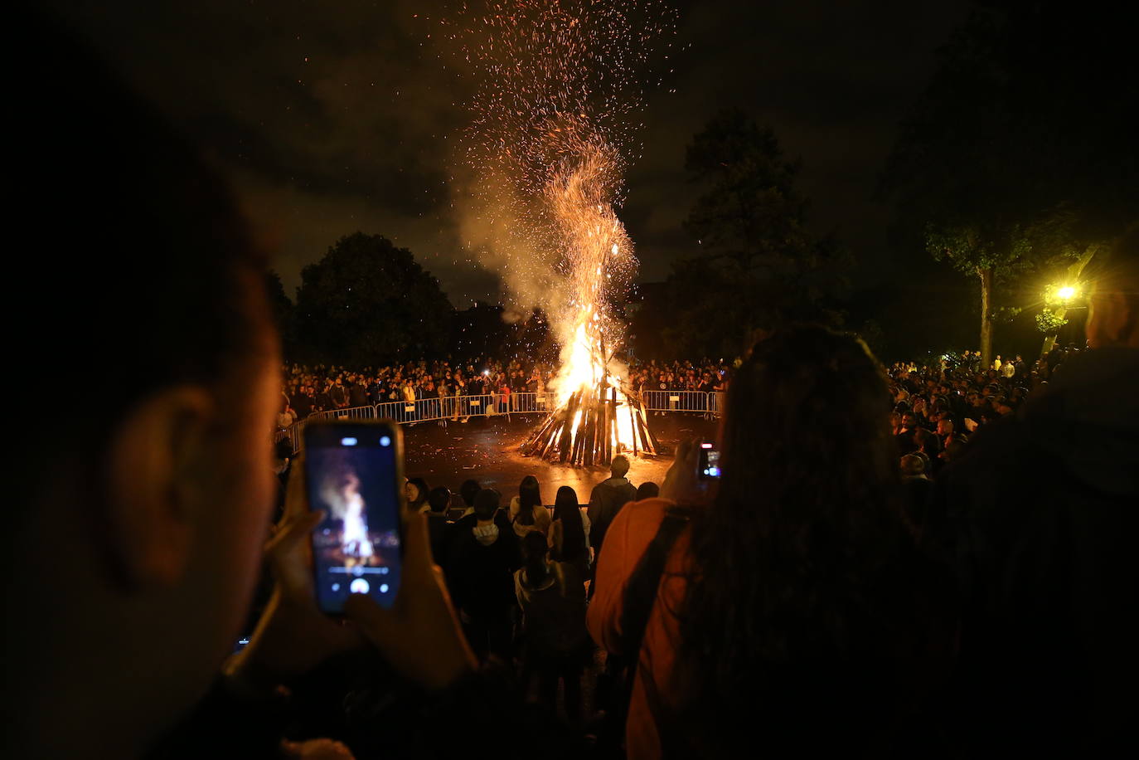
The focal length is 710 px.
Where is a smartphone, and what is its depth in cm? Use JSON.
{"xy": [355, 509], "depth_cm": 54.1}
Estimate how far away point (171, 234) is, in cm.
45.9
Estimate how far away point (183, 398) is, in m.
0.460
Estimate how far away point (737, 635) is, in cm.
55.0
